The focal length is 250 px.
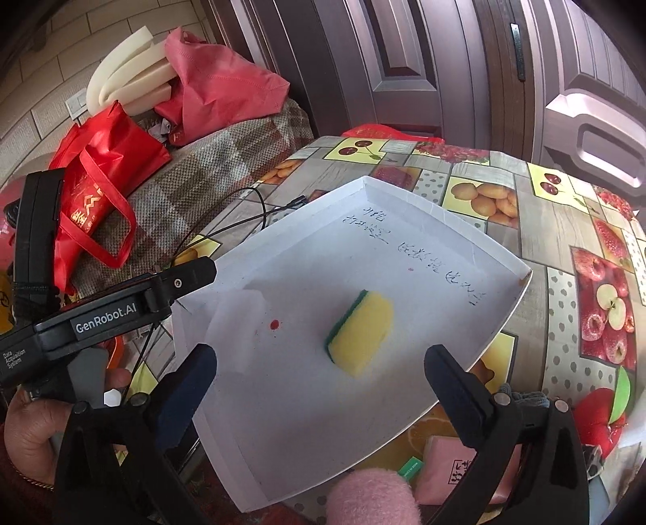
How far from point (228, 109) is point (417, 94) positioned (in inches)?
21.07

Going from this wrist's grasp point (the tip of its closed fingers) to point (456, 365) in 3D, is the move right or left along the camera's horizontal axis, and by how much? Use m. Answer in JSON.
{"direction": "right", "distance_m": 0.053}

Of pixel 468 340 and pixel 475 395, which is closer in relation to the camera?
pixel 475 395

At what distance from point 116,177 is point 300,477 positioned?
1.718 feet

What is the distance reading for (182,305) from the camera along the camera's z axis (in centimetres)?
27.7

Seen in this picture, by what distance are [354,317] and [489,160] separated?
1.360 ft

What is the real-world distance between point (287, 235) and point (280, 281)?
6.3cm

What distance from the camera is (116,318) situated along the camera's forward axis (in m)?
0.085

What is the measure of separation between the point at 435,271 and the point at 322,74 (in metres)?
0.730

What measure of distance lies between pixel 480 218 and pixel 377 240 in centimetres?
15.1

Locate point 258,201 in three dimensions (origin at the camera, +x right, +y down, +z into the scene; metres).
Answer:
(-0.112, -0.131, 0.431)

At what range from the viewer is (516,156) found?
41.3 cm

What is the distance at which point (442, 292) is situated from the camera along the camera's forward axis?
0.728ft

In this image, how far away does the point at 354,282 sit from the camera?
10.16 inches

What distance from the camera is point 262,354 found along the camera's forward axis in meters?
0.228

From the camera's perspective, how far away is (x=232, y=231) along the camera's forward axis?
0.395 m

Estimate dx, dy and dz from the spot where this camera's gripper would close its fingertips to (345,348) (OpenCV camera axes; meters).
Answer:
(0.017, 0.017, 0.043)

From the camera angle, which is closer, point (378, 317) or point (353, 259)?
point (378, 317)

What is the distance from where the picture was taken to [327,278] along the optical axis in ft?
0.893

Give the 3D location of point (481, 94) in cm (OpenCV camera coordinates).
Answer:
(41.9, -46.4, 41.3)

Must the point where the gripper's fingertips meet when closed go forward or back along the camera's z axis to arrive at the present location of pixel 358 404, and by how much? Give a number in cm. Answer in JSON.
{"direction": "forward", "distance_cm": 4.8}

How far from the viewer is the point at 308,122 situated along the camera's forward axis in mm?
635

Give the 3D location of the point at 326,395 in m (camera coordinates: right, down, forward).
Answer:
(0.005, 0.101, 0.188)

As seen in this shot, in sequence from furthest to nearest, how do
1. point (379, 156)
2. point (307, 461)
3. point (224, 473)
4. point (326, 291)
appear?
1. point (379, 156)
2. point (326, 291)
3. point (307, 461)
4. point (224, 473)

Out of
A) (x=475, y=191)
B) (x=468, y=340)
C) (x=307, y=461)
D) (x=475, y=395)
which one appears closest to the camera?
(x=475, y=395)

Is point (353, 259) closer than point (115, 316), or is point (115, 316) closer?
point (115, 316)

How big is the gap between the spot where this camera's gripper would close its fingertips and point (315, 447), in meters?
0.103
